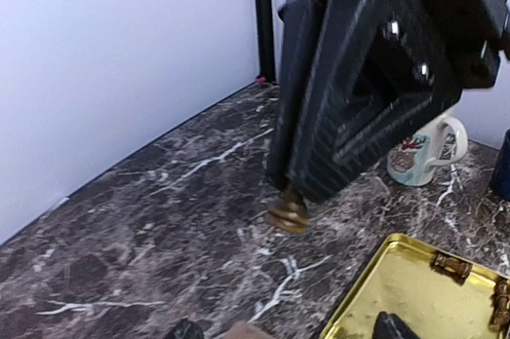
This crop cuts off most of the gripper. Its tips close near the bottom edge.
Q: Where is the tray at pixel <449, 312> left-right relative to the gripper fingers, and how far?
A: I'd say 0.172m to the right.
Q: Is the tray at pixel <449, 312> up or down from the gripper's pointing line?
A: You'd move down.
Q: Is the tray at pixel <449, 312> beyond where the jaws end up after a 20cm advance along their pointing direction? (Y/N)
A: N
